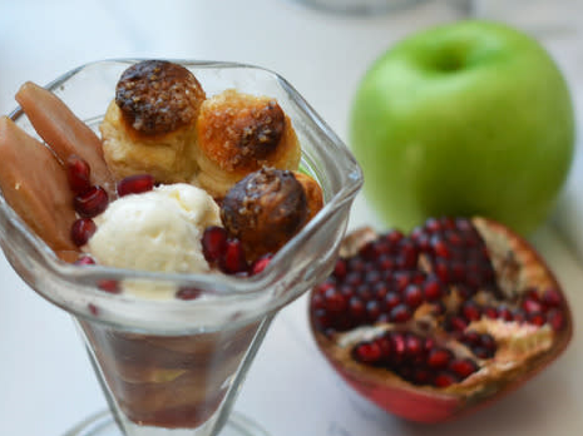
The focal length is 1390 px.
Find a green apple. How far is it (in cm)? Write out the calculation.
Position in the image: (463, 125)
Edge pixels: (350, 133), (573, 120)
Span in pixels = sqrt((573 - 350)^2 + (133 - 120)^2) = 223 px
Actual span ≈ 8.3 cm
Depth = focal length * actual span / span in pixels = 1390 * 8.3 / 223 = 51.7 cm
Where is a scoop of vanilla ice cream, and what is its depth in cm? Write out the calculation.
Position in the image: (156, 231)
Edge pixels: (85, 246), (220, 216)
Span in pixels = sqrt((220 - 85)^2 + (246 - 216)^2) = 138 px
Actual span ≈ 3.6 cm
Depth = focal length * actual span / span in pixels = 1390 * 3.6 / 138 = 36.3 cm
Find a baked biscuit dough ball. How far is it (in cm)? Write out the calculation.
Position in the image: (153, 122)
Edge pixels: (143, 172), (164, 62)
Span in pixels = sqrt((164 - 143)^2 + (172 - 62)^2) = 112 px
Actual span ≈ 3.1 cm
Depth = focal length * actual span / span in pixels = 1390 * 3.1 / 112 = 38.5 cm
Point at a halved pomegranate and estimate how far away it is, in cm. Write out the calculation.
Position in the image: (438, 316)
Edge pixels: (310, 321), (568, 308)
Span in pixels = sqrt((568 - 310)^2 + (321 - 308)^2) = 258 px
Actual span ≈ 8.8 cm
Depth = focal length * actual span / span in pixels = 1390 * 8.8 / 258 = 47.4 cm
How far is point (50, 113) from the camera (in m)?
0.39
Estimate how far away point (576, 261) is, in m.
0.54
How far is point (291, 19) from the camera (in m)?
0.65
